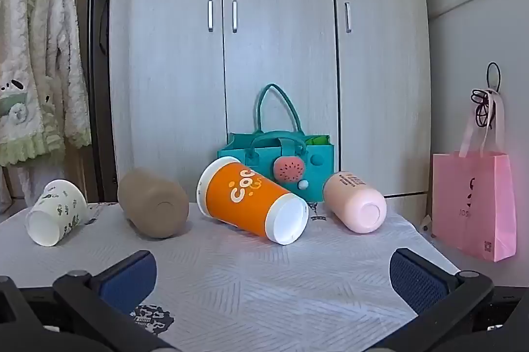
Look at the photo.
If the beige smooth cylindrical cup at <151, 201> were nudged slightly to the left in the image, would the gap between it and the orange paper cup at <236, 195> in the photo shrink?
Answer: no
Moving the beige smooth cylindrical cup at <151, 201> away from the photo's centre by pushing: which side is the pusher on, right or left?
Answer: right
